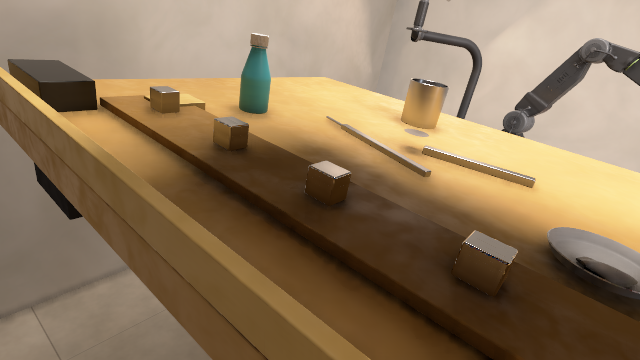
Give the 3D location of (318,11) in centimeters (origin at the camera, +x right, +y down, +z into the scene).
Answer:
(-0.9, -98.3, 207.6)

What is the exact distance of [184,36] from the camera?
5.021 ft

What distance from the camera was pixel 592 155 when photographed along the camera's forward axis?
2.224 meters

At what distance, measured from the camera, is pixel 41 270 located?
1.458 metres

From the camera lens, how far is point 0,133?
1185mm

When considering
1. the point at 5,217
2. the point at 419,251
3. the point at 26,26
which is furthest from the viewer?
the point at 5,217

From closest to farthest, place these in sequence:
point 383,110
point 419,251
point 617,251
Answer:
point 419,251, point 617,251, point 383,110

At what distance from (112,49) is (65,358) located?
1.161 meters

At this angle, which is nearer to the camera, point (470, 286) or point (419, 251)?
point (470, 286)

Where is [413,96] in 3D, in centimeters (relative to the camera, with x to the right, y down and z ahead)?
(20.6, -18.4, 78.4)

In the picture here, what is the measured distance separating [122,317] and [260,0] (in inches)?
62.34

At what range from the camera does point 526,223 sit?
0.441m

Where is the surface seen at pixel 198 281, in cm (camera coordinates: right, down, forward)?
(-8.3, 7.0, 24.4)

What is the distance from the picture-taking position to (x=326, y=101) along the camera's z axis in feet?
2.909

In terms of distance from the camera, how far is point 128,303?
1.583 m

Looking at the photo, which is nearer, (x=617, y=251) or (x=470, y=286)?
(x=470, y=286)

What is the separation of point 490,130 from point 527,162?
0.233m

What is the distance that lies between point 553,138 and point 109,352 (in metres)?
2.700

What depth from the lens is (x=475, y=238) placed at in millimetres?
287

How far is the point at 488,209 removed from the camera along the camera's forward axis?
1.510ft

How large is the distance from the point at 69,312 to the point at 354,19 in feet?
7.332

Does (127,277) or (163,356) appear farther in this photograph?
(127,277)

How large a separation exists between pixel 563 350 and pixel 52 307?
6.078 ft
